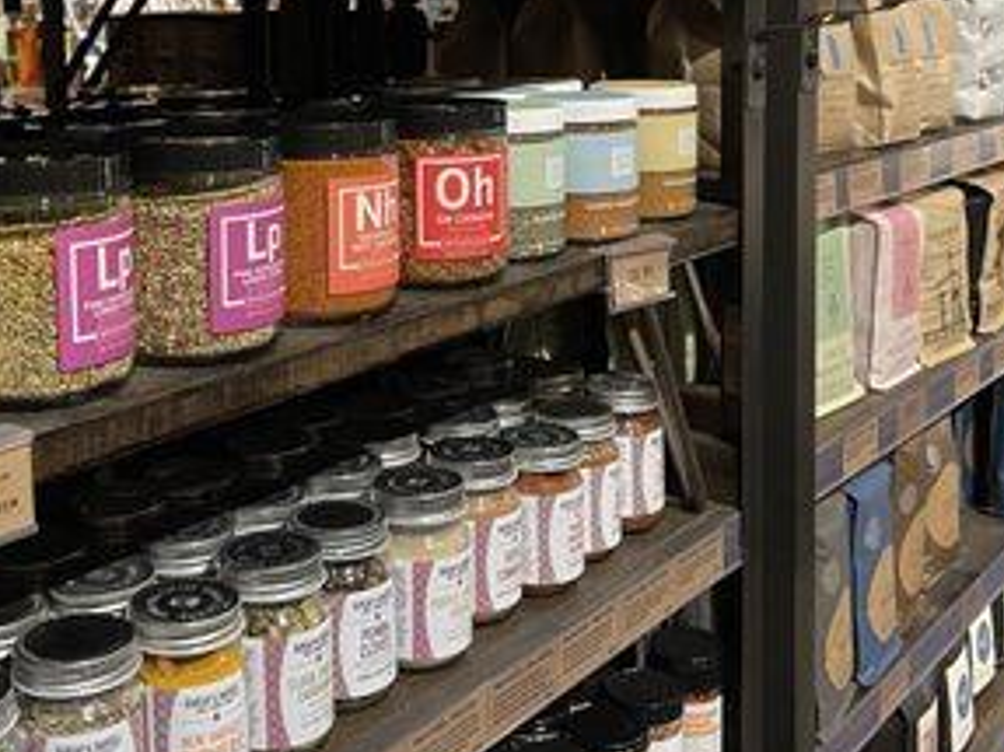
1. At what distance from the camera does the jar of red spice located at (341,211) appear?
around 963 millimeters
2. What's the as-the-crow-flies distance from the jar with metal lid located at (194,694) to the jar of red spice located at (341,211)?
around 216 millimeters
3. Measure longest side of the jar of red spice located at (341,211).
around 94 millimeters
